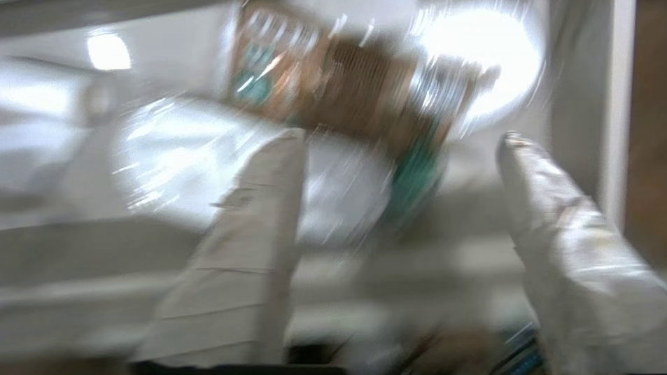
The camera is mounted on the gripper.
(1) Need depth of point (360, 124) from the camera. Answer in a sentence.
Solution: It's about 0.434 m away.
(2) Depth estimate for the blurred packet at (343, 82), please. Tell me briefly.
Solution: 0.423 m.
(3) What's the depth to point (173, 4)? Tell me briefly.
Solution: Depth: 0.485 m.
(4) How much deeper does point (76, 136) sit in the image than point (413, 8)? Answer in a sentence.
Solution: Point (76, 136) is 0.086 m farther back.
